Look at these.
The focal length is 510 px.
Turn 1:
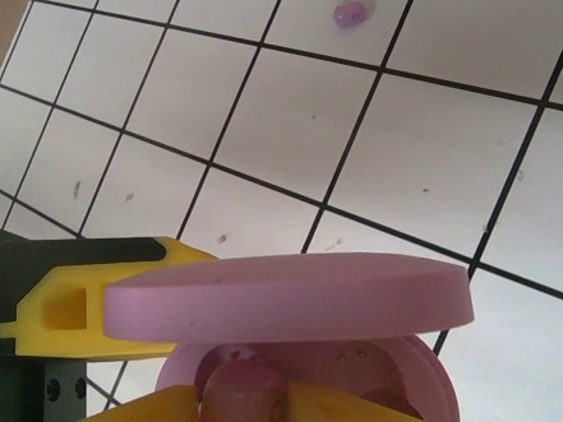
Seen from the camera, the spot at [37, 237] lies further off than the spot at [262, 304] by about 38.1 centimetres.
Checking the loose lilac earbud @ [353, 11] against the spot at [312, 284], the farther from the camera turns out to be the loose lilac earbud @ [353, 11].
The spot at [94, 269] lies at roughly 10.9 centimetres from the camera.
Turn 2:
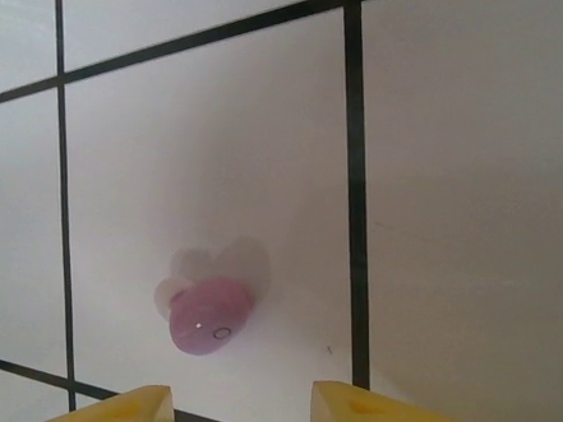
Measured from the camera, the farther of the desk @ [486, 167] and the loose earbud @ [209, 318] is the loose earbud.
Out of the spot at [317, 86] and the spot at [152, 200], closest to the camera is the spot at [317, 86].
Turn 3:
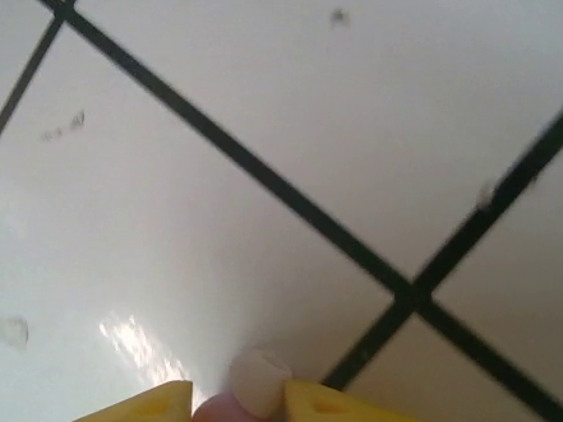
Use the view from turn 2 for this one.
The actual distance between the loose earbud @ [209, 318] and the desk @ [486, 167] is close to 6.7 centimetres.
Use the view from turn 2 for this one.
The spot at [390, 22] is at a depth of 10.4 centimetres.
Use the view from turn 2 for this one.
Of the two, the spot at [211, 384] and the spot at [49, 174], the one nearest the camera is the spot at [211, 384].
